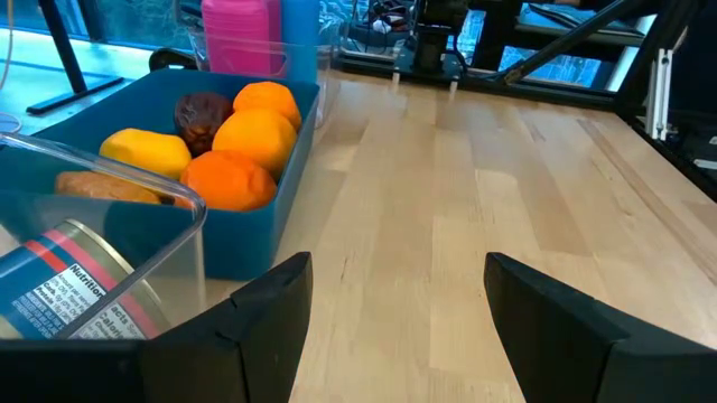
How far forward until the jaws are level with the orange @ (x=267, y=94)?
Around 33.5 centimeters forward.
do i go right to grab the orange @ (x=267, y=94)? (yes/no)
No.
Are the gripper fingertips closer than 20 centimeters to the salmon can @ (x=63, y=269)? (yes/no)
Yes.
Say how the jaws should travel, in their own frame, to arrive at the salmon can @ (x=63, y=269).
You'd move 14.2 centimeters left, 2.5 centimeters down and 4.2 centimeters forward.
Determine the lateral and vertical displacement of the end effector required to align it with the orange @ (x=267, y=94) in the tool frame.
To line the gripper up with the orange @ (x=267, y=94) in its own frame, it should move 11.9 centimeters left and 3.4 centimeters up.
